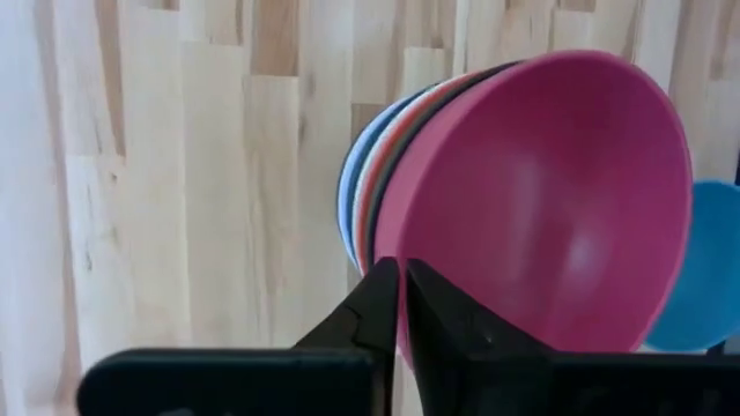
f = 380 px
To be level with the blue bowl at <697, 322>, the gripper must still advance 20.5 centimeters.
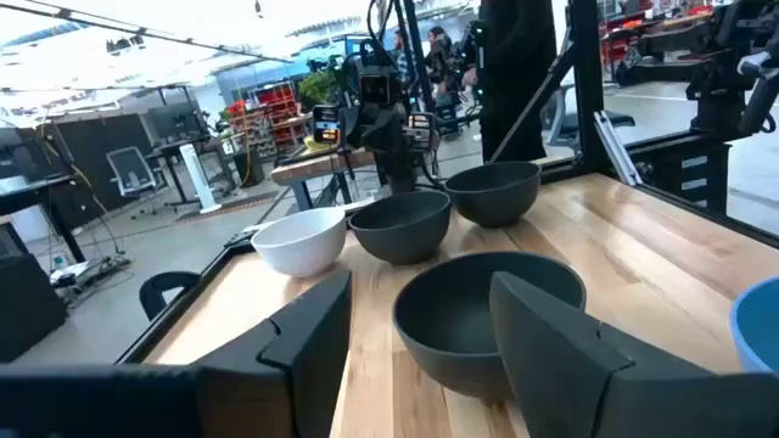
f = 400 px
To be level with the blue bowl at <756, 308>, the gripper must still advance 12.1 centimeters.
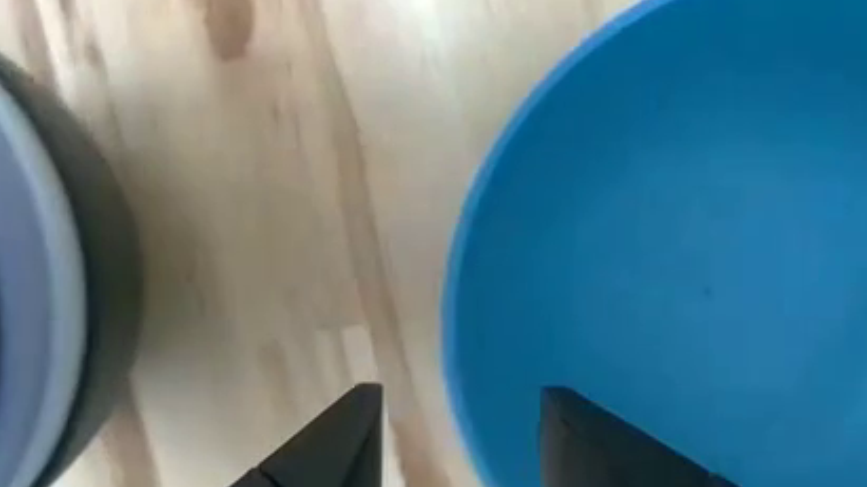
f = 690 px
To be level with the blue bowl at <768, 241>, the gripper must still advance 9.7 centimeters.
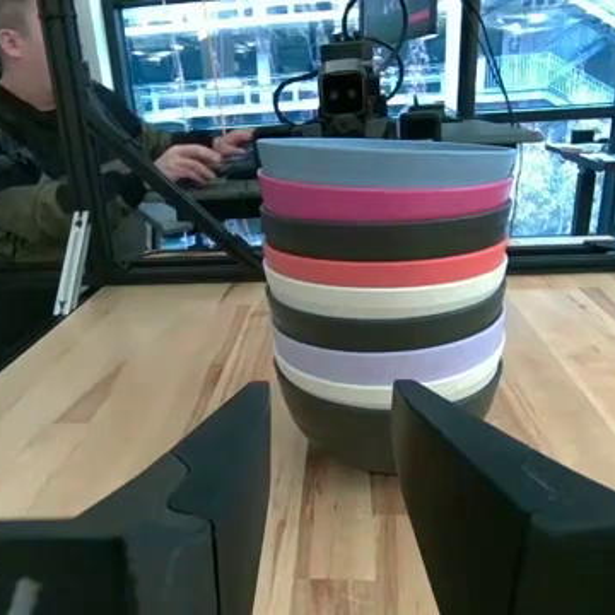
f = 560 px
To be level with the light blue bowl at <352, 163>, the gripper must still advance 18.1 centimeters.
